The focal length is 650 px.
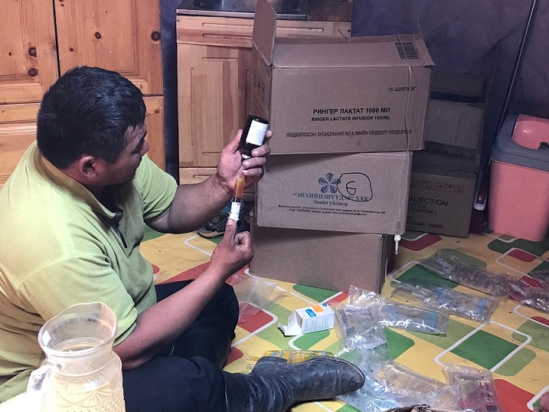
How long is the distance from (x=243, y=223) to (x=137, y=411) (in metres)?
1.38

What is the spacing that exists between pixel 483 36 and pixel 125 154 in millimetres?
2091

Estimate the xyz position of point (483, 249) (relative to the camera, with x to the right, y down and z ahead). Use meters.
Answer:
(0.87, 0.18, 2.67)

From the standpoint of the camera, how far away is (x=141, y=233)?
5.14ft

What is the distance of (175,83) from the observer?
9.94 feet

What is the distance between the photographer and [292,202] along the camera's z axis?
215 centimetres

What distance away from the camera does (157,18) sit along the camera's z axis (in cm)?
259

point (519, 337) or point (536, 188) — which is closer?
point (519, 337)

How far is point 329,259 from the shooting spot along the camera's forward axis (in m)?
2.25

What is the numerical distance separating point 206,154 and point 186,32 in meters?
0.53

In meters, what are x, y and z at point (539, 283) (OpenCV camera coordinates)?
(0.99, 0.29, 2.41)

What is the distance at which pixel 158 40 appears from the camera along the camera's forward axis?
103 inches

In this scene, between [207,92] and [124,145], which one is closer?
[124,145]

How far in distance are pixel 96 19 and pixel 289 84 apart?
100 centimetres

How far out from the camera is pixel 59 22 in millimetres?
2477

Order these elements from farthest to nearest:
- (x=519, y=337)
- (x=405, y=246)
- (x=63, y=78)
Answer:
(x=405, y=246), (x=519, y=337), (x=63, y=78)

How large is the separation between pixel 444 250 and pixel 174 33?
1550 millimetres

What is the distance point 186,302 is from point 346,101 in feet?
2.86

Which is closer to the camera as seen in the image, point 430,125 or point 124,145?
point 124,145

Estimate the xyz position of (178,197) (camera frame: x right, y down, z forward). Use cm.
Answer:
(-26, -2, 178)

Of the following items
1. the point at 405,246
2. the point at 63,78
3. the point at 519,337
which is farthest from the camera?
the point at 405,246

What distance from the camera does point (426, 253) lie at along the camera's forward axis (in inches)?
103

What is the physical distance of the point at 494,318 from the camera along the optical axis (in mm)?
2183
